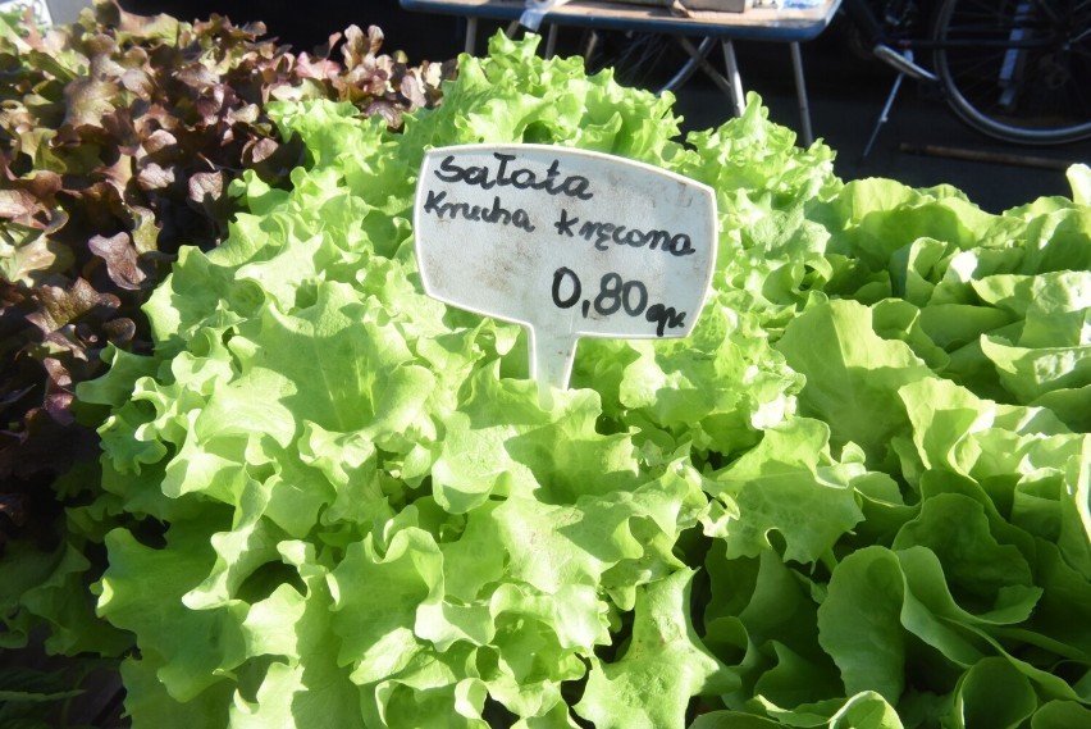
> I'm curious how wide the plastic sign stake near x=565, y=245 is.
The width across the plastic sign stake near x=565, y=245 works out to 0.13 metres.
> Which of these is closer to the viewer: the plastic sign stake near x=565, y=245 or the metal table leg near x=802, y=96?
When the plastic sign stake near x=565, y=245 and the metal table leg near x=802, y=96 are compared by distance to the camera, the closer is the plastic sign stake.
